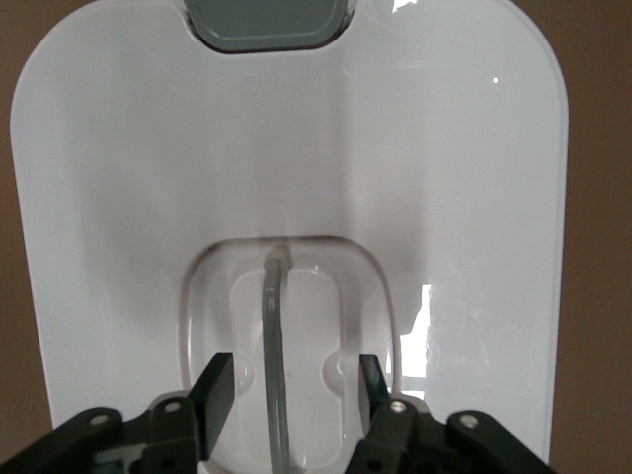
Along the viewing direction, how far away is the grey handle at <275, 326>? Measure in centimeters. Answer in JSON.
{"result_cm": 16.4}
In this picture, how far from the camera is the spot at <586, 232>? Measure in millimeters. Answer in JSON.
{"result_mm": 155}
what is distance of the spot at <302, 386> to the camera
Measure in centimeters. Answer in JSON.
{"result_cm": 17.3}
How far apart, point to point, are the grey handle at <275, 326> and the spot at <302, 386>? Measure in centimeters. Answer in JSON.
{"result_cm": 3.3}
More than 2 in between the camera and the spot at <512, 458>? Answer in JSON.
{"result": true}
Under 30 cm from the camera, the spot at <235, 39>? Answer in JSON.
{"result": true}
